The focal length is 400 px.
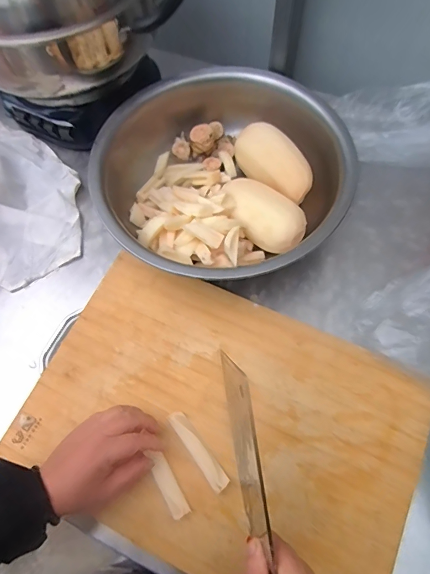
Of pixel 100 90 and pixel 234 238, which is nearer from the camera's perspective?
pixel 234 238

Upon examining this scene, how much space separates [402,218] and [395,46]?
0.347m

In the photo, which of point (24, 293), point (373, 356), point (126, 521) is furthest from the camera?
point (24, 293)

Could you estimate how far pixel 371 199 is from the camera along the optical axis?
63.8cm

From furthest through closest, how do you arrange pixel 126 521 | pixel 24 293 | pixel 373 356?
pixel 24 293 → pixel 373 356 → pixel 126 521

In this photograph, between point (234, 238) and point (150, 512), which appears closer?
point (150, 512)

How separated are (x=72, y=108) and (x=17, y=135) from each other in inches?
6.42

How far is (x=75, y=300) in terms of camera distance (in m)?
0.615

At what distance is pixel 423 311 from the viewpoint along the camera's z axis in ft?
1.557

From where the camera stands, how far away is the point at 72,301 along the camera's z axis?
614 mm

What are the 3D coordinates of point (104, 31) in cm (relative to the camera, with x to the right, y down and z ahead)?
(-15.1, -34.9, 54.3)

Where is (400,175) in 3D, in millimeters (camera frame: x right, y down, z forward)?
(303, -182, 648)

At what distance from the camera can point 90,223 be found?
645 millimetres

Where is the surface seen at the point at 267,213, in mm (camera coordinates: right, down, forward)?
(76, -106, 572)

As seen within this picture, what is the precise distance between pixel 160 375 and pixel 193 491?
0.144 meters

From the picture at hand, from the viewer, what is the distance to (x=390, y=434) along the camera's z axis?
18.83 inches

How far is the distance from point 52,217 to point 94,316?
0.639ft

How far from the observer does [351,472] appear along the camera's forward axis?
0.467 metres

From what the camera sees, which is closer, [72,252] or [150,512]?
[150,512]

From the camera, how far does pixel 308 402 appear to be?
49.8 cm

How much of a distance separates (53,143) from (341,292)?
56.4cm

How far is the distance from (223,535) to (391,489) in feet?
0.651

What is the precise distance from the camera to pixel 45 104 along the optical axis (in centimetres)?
65.3
